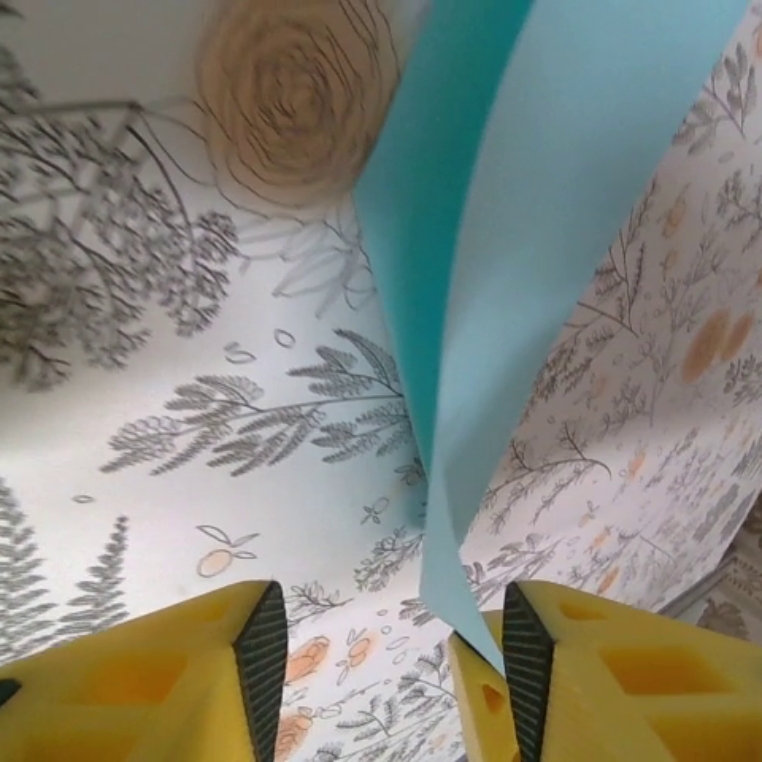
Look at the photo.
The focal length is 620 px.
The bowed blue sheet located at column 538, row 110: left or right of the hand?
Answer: That's right.
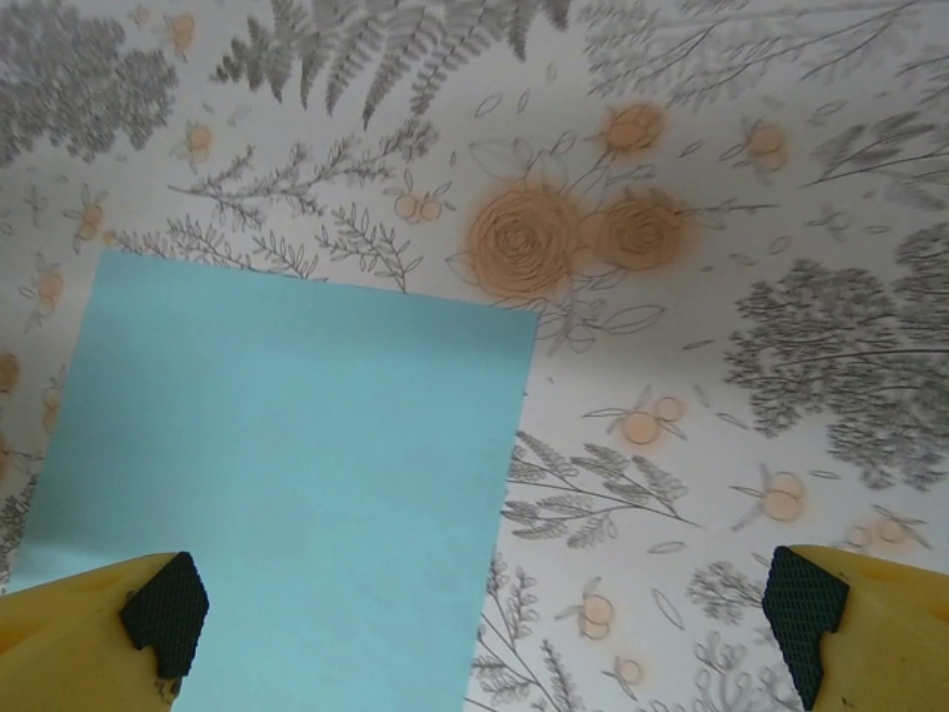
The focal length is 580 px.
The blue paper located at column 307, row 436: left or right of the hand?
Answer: That's left.
